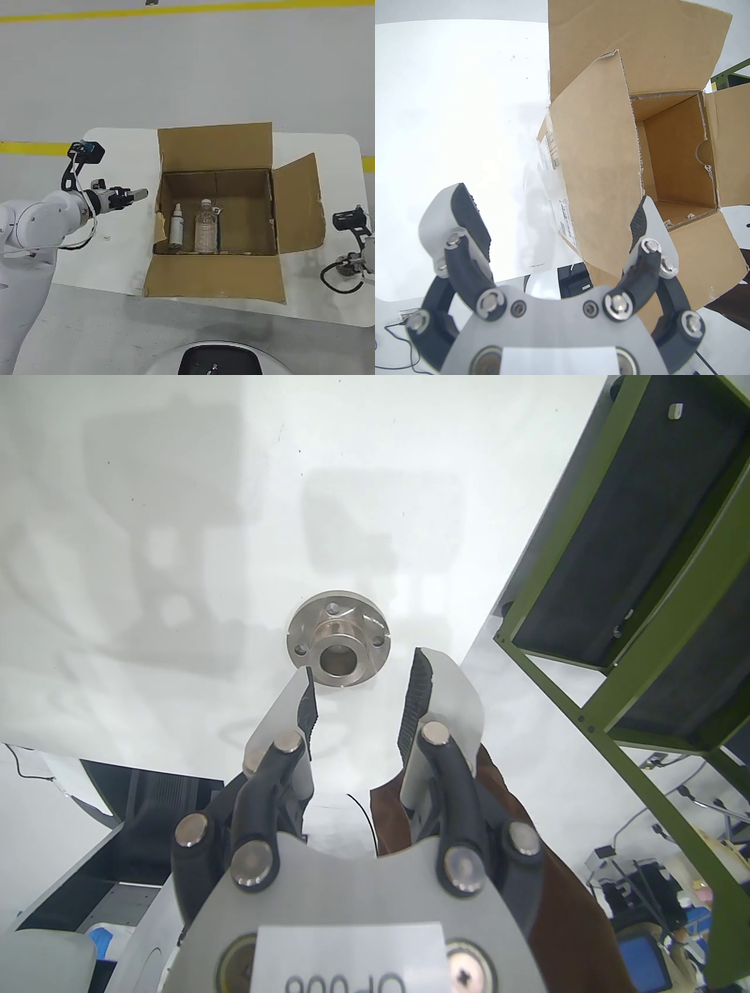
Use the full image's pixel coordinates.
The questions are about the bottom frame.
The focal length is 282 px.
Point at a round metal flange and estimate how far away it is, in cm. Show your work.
Pixel: (338, 646)
Opposite edges: (287, 638), (389, 638)
Size in pixels = 389 − 287 = 102 px
Actual size ≈ 5.5 cm
Distance from the camera = focal length × actual size / size in pixels = 282 × 5.5 / 102 = 15.2 cm
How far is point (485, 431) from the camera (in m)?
0.107
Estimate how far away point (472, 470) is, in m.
0.114
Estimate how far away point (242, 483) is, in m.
0.114
